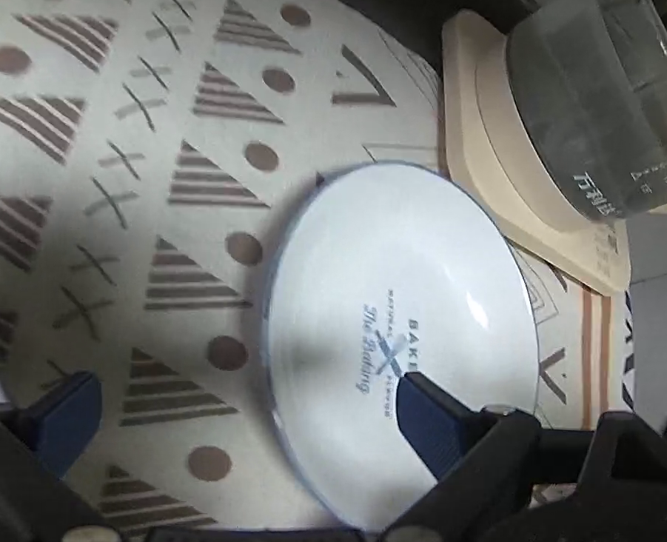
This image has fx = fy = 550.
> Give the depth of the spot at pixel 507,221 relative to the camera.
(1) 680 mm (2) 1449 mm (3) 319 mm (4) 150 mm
(3)
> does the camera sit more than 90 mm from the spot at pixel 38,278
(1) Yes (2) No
(1)
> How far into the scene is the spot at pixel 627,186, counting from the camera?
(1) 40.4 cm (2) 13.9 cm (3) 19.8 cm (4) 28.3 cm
(4)
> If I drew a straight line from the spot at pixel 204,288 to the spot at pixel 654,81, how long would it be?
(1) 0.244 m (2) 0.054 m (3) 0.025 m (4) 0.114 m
(1)
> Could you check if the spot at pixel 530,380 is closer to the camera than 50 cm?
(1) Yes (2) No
(1)
